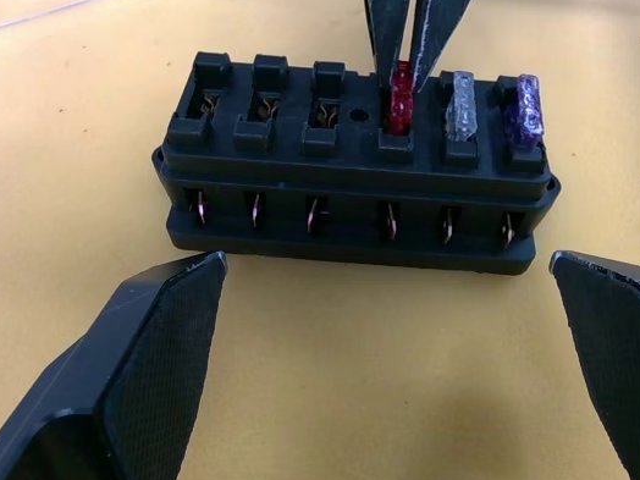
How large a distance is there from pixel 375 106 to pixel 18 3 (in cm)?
17.3

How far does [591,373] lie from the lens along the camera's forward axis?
8.4 cm

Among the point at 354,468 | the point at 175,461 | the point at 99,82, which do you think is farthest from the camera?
the point at 99,82

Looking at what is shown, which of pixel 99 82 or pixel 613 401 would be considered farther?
pixel 99 82

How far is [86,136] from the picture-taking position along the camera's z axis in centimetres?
15.8

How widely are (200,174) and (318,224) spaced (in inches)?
1.23

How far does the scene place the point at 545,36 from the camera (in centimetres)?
17.9

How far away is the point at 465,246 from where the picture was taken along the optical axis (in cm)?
12.1

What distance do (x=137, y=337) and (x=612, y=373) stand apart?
0.246 ft

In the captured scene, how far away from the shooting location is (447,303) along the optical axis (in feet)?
0.402

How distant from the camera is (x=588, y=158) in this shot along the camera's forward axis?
0.472 feet

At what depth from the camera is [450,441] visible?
0.339 ft

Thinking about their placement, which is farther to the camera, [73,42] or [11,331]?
[73,42]

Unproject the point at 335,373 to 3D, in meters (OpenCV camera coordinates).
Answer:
(0.004, 0.031, 0.113)

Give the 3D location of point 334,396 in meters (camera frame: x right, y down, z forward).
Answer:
(0.003, 0.035, 0.110)

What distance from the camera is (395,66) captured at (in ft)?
0.378

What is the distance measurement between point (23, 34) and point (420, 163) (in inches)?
6.79

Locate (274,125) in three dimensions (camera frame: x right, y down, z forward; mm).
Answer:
(-11, -27, 115)

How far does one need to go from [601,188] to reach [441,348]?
0.072 meters

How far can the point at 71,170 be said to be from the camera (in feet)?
0.493

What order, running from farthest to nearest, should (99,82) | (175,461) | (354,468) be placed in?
1. (99,82)
2. (354,468)
3. (175,461)

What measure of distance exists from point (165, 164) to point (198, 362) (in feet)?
0.175
